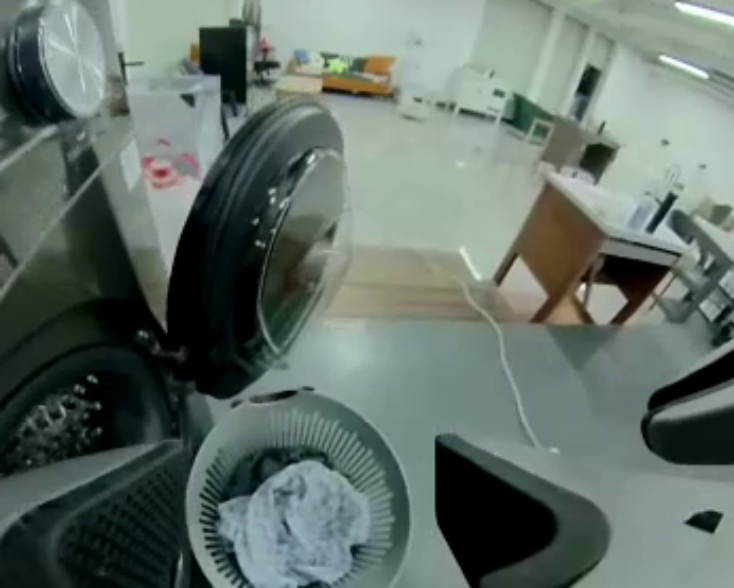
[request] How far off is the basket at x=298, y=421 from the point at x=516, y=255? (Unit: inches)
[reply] Measured point to point, the point at x=516, y=255 and the basket at x=298, y=421 are 47.5 in apart.
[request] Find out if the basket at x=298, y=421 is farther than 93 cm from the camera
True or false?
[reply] false
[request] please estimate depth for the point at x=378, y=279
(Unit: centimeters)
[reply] From the lens, the point at x=378, y=279 is about 139.1 cm away.
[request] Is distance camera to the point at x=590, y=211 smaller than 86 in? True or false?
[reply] true
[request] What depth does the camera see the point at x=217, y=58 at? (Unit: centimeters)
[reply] Relative to the camera, the point at x=217, y=58 sits at a depth of 195.7 cm.
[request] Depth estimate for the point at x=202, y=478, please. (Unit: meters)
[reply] The estimated depth of the point at x=202, y=478 from the camera is 0.413 m.
